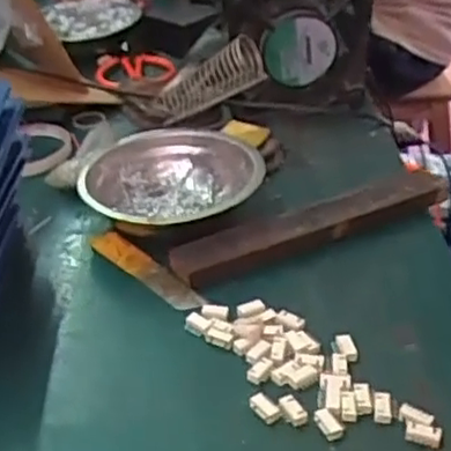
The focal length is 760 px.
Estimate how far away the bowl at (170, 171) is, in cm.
53.2
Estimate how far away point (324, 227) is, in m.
0.494
